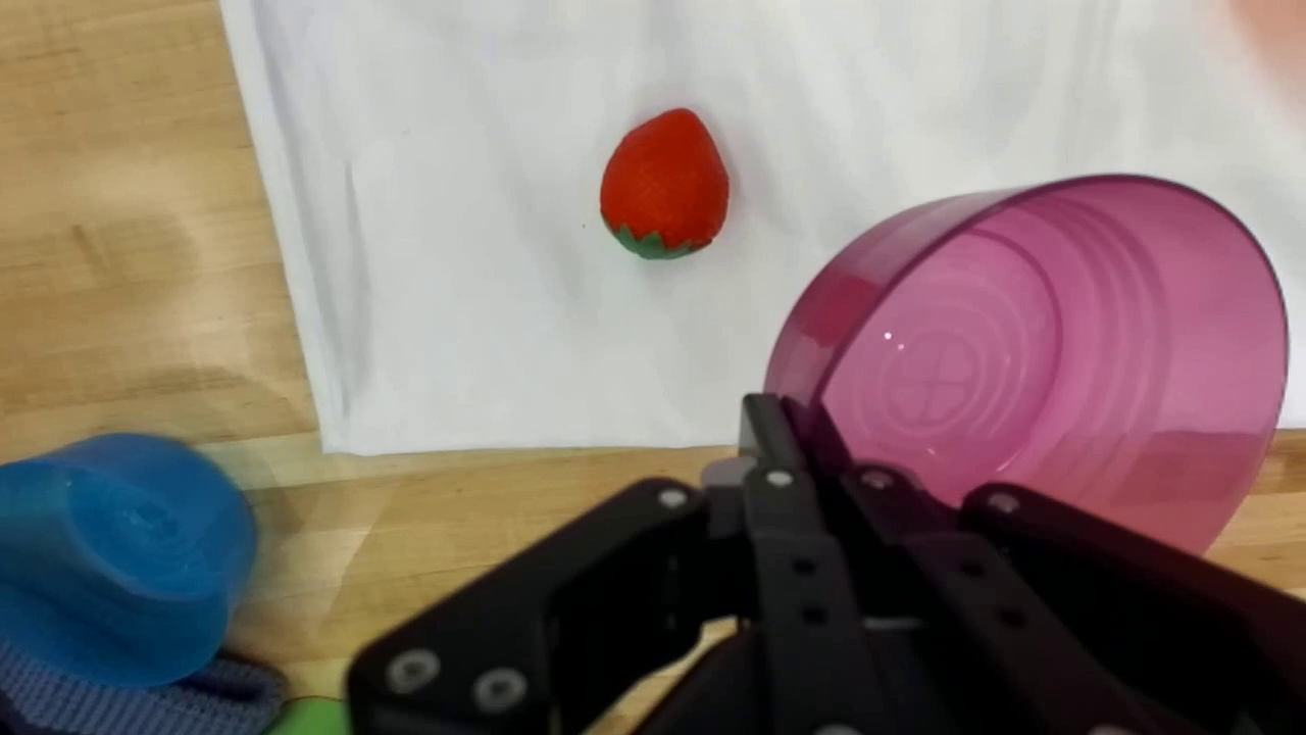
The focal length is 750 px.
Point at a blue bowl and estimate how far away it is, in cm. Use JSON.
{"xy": [97, 562], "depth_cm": 37.7}
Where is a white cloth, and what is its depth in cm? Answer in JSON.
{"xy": [501, 335], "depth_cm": 31.3}
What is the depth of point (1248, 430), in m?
0.176
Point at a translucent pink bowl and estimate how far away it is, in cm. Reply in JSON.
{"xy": [1032, 340], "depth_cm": 20.2}
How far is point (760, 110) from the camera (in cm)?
27.1
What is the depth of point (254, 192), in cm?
29.7
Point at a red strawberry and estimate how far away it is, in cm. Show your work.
Pixel: (664, 195)
Edges: (633, 130), (694, 251)
Size in pixels = sqrt((694 - 633)^2 + (251 - 130)^2) = 136 px
Real size: about 4.6 cm
Depth = focal length * real size / size in pixels = 750 * 4.6 / 136 = 25.4 cm
